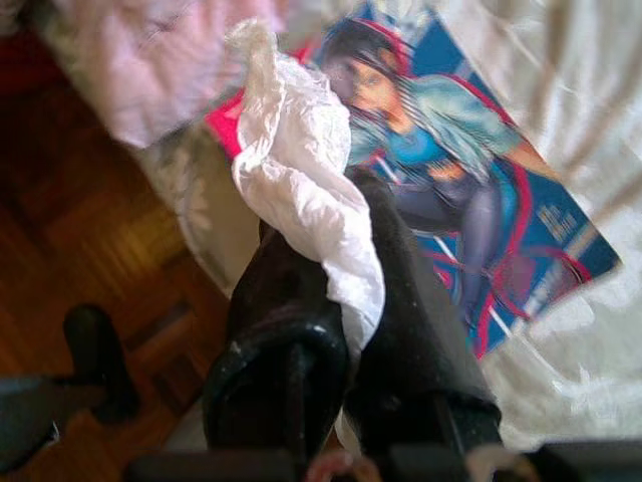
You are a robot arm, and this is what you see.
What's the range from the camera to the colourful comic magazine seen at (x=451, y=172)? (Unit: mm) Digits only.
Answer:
235
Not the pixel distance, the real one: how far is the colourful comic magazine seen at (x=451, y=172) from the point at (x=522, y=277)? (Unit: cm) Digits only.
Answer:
7.3
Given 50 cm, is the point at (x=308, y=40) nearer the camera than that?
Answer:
Yes.
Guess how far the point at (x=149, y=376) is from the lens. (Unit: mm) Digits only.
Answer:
683
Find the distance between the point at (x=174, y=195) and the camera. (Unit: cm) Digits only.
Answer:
27.3
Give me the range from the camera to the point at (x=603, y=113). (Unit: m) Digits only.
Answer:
0.248
